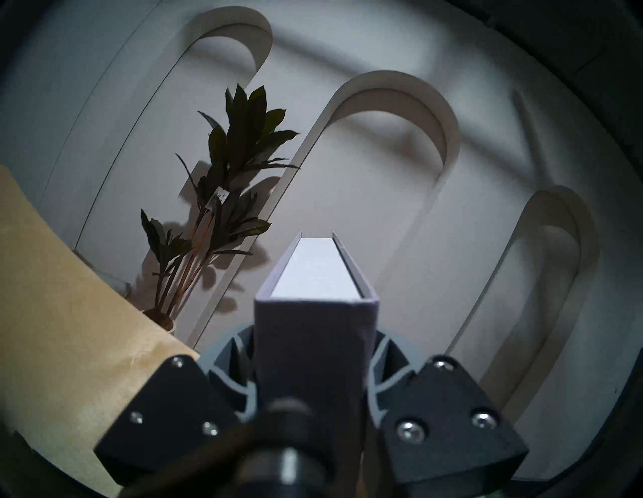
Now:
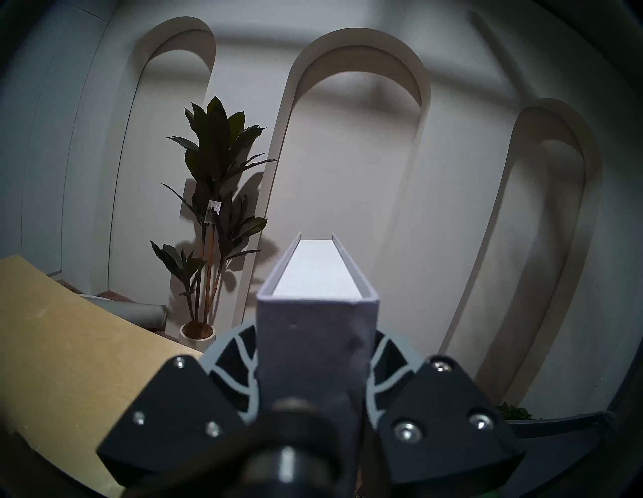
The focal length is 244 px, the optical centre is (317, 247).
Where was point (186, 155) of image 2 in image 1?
[211, 134]
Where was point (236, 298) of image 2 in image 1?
[210, 297]
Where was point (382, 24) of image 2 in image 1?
[431, 78]
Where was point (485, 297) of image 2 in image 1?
[461, 362]
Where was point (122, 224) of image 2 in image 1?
[114, 186]
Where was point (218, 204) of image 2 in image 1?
[226, 193]
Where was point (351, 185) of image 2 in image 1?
[360, 218]
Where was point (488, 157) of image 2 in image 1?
[496, 225]
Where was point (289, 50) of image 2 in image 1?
[339, 73]
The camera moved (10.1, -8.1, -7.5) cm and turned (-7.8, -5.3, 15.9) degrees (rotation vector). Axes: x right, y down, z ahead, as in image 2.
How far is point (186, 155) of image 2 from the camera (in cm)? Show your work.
Same point in image 1: (211, 134)
Lens distortion: too large to triangulate
Depth ≈ 110.9 cm
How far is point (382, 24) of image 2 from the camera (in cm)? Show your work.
Same point in image 1: (431, 78)
Lens distortion: too large to triangulate
Depth ≈ 117.2 cm
